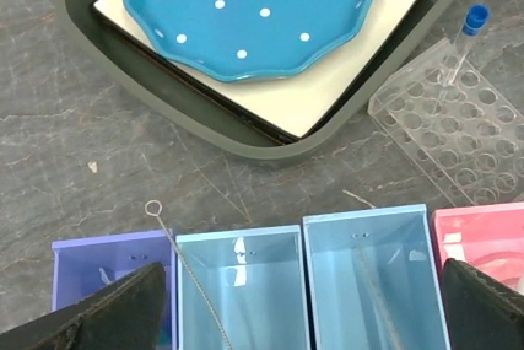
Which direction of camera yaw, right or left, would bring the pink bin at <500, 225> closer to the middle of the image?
Right
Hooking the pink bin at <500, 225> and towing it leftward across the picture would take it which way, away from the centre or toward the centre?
Toward the centre
